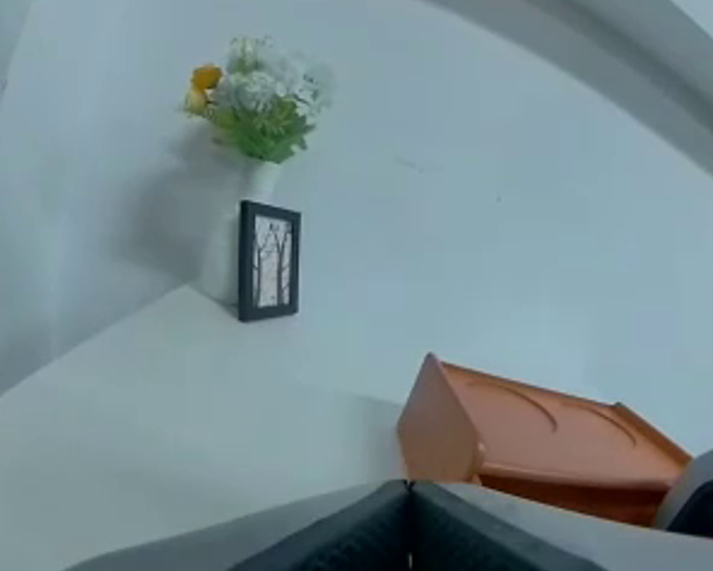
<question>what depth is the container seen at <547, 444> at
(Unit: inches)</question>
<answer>~8.8 inches</answer>
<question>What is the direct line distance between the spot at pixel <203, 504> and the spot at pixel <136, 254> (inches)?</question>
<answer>~23.3 inches</answer>
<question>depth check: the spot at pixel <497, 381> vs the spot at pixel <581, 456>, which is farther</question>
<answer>The spot at pixel <497, 381></answer>
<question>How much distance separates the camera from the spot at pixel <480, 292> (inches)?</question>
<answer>~26.9 inches</answer>
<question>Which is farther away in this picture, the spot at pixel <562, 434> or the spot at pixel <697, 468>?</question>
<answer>The spot at pixel <562, 434></answer>
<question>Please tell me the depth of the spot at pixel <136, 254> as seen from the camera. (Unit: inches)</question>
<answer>~25.5 inches</answer>
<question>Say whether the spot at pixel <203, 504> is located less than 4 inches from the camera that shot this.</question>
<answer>No</answer>
